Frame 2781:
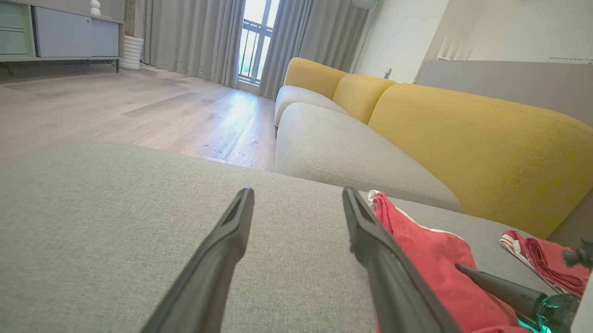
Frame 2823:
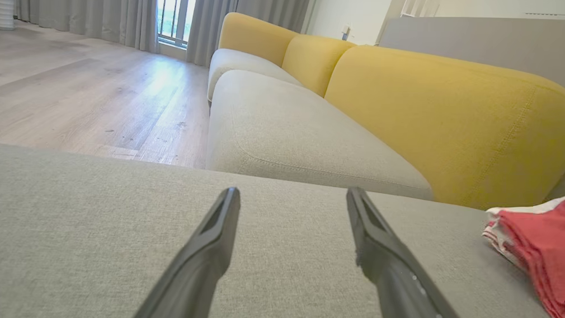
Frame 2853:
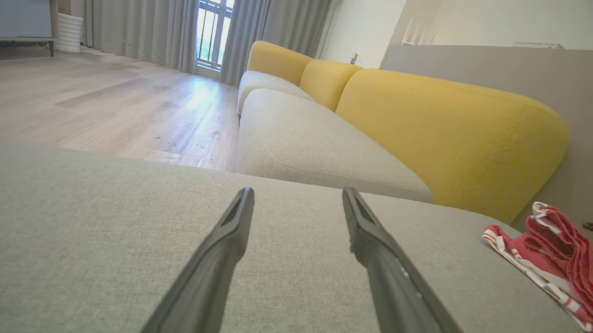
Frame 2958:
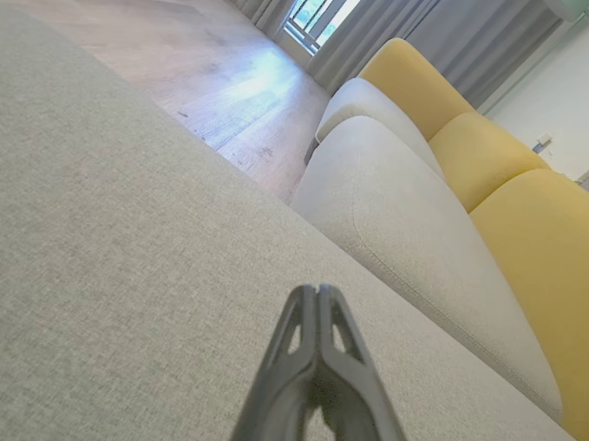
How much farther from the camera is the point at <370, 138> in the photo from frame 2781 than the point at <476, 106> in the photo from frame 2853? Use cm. 36.6 cm
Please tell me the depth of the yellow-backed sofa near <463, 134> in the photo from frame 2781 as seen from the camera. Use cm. 81.6 cm
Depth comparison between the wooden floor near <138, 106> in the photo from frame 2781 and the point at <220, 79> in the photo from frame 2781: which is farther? The point at <220, 79> in the photo from frame 2781
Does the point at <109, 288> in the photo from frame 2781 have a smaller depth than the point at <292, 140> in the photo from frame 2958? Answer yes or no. Yes
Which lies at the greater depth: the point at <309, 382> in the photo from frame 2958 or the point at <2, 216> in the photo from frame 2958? The point at <2, 216> in the photo from frame 2958
